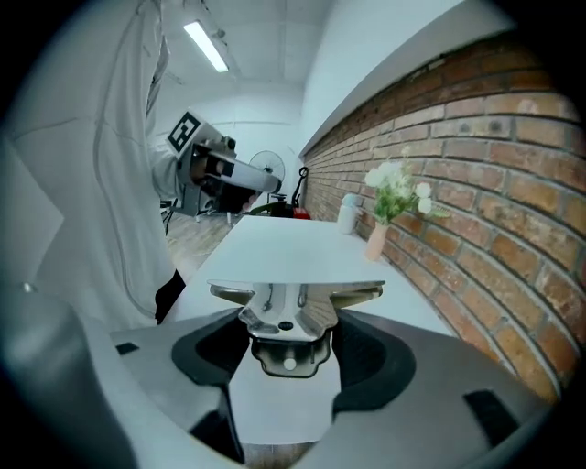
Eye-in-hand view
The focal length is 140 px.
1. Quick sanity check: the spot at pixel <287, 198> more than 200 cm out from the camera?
Yes
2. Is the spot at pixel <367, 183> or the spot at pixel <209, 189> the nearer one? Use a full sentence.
Checking the spot at pixel <367, 183> against the spot at pixel <209, 189>, the one with less depth is the spot at pixel <209, 189>.
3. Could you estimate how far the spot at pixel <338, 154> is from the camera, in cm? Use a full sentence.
The spot at pixel <338, 154> appears at a camera distance of 93.1 cm.
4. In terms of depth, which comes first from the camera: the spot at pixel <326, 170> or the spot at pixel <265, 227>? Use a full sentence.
Comparing the spot at pixel <326, 170> with the spot at pixel <265, 227>, the nearer to the camera is the spot at pixel <265, 227>.
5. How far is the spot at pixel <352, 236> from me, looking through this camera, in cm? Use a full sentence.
As far as I can tell, the spot at pixel <352, 236> is 62.0 cm from the camera.
